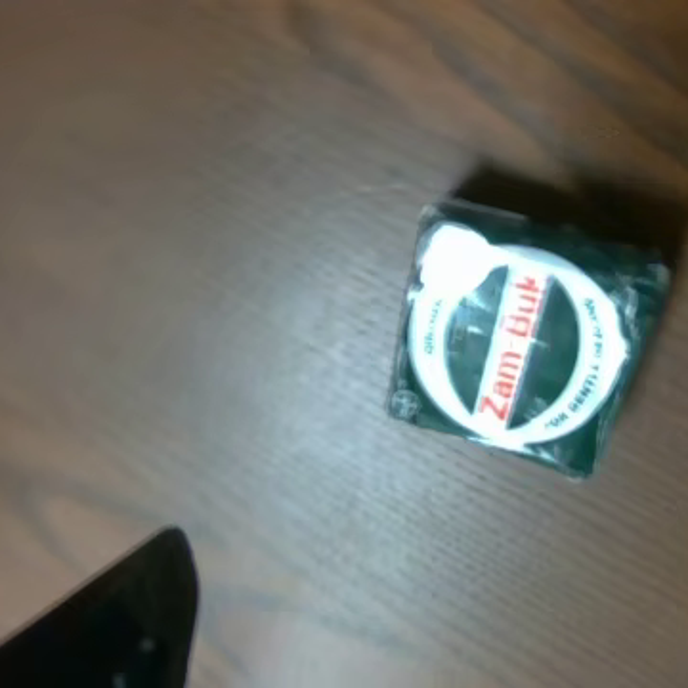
the green ointment box at <536, 302> relative to gripper: 2.7 centimetres to the right, 1.6 centimetres up, 7.2 centimetres forward
